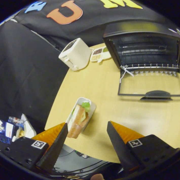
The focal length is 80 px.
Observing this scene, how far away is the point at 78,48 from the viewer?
0.390m

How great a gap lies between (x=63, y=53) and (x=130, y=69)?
348 millimetres

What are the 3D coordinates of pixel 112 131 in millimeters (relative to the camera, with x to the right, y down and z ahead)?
(37, 77, 112)

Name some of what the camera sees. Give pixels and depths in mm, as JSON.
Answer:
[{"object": "table", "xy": [151, 118], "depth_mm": 181}]

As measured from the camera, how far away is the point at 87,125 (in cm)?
27.4

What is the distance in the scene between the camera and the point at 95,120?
27.1 cm

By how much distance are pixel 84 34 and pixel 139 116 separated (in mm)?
716

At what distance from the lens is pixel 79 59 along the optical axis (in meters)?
0.401

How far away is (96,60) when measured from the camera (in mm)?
438

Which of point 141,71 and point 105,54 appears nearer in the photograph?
point 141,71

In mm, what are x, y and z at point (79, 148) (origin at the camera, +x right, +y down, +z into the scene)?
(-37, 254, 227)

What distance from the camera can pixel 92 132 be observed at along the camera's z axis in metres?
0.249

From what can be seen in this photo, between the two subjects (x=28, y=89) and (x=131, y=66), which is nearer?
(x=131, y=66)

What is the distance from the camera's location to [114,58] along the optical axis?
0.901 feet

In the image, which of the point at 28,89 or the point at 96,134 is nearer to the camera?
the point at 96,134

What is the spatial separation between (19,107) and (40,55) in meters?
0.670

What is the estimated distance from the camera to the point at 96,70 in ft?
1.327

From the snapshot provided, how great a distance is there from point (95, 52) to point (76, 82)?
0.898 feet
